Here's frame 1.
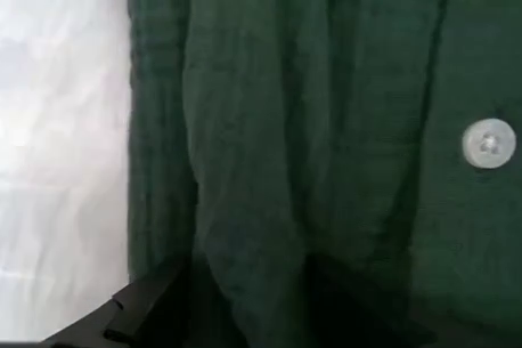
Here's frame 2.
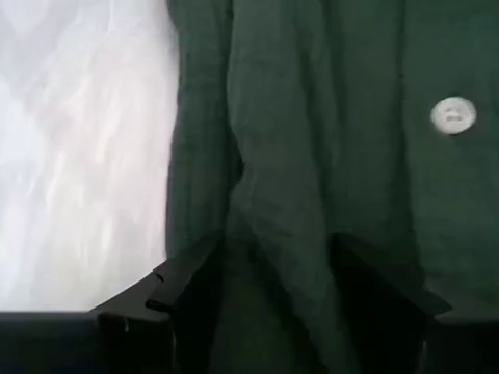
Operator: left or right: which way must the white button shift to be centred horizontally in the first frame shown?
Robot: left
